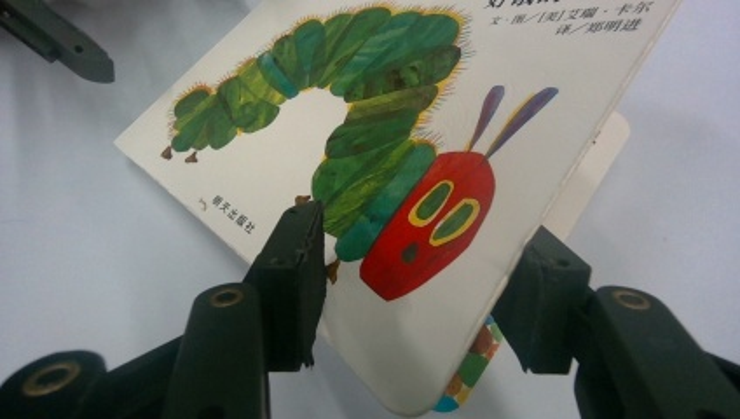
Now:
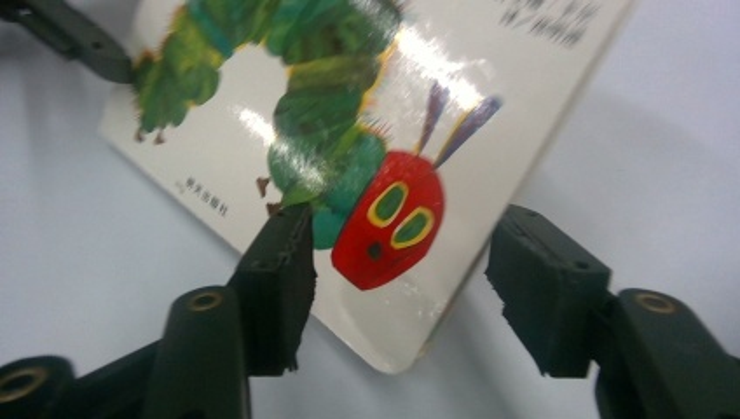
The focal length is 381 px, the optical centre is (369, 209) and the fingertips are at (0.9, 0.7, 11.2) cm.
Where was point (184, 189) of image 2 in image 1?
[208, 206]
